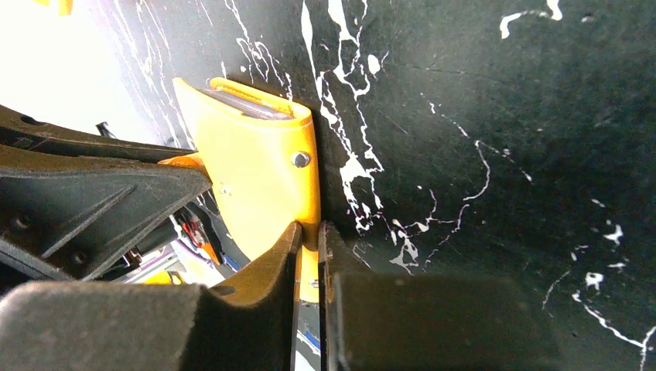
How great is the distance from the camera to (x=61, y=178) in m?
0.143

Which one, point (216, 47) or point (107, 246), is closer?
point (216, 47)

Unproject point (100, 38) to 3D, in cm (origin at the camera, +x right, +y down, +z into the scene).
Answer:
(-20.8, -13.7, 30.2)

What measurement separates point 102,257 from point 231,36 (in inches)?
4.99

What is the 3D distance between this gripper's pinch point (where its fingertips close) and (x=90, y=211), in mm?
105

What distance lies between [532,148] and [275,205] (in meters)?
0.101

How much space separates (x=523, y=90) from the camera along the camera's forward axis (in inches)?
2.61

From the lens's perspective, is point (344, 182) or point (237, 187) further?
point (237, 187)

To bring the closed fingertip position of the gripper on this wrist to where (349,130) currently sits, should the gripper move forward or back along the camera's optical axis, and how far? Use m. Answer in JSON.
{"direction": "back", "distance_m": 0.039}

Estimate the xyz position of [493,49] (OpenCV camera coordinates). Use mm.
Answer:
(33, -28, 67)

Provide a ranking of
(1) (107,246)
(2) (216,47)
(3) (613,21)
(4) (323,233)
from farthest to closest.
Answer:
(1) (107,246) > (2) (216,47) > (4) (323,233) > (3) (613,21)

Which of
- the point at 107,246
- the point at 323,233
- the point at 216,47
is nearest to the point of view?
the point at 323,233

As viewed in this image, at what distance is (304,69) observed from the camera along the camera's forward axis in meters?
0.112

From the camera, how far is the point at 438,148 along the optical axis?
0.088m

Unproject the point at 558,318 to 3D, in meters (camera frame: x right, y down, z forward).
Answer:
(0.059, 0.033, 0.085)

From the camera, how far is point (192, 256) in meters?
0.506

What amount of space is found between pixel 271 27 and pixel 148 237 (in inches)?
13.02

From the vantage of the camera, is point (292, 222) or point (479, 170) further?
point (292, 222)

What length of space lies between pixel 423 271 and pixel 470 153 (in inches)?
2.05

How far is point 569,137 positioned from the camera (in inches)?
2.52

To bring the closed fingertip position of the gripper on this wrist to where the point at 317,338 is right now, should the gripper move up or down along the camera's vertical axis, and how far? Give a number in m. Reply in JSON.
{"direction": "down", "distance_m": 0.095}

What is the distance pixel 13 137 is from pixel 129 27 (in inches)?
4.57

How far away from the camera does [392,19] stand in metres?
0.080

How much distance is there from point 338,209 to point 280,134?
0.041 meters

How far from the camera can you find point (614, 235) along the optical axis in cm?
6.6

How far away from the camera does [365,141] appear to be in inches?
4.22

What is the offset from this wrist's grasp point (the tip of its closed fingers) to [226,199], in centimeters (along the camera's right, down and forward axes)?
(-4.5, -1.2, 2.5)
